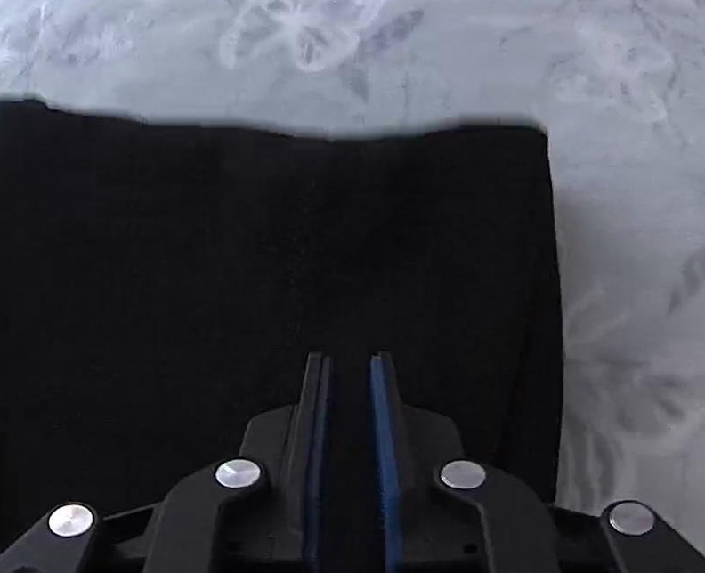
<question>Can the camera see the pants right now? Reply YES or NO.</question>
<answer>YES</answer>
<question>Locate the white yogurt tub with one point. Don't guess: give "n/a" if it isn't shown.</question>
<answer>n/a</answer>
